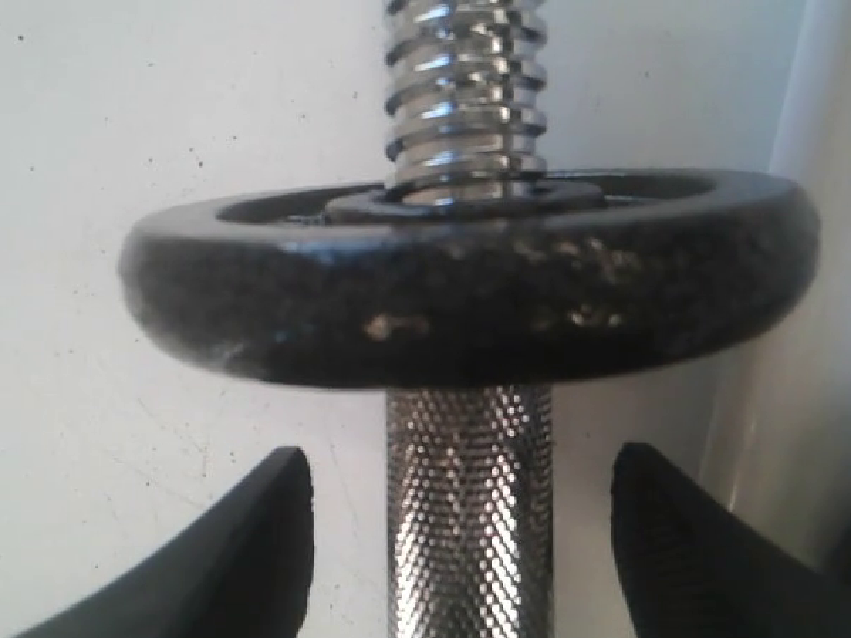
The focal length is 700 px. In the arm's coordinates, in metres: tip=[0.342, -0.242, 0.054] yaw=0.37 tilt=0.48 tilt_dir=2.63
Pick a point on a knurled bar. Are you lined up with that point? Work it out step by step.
Knurled bar: pixel (468, 527)
Spot straight below the gripper: (461, 495)
Error right in the image ~ 0.009 m
Error up in the image ~ 0.003 m
Image right, in the arm's axes = (cos(yaw), sin(yaw)) = (cos(0.37), sin(0.37)) = (0.932, 0.362)
Image up, in the arm's axes = (-sin(yaw), cos(yaw)) = (-0.362, 0.932)
Move = error right * image right + error up * image up = 0.009 * (0.932, 0.362) + 0.003 * (-0.362, 0.932) = (0.007, 0.006) m
Target = tip + move = (0.342, -0.242) + (0.007, 0.006) = (0.349, -0.236) m
Distance to move = sqrt(0.007**2 + 0.006**2) = 0.009 m
Lined up (within 0.02 m)? 0.009 < 0.02, so yes
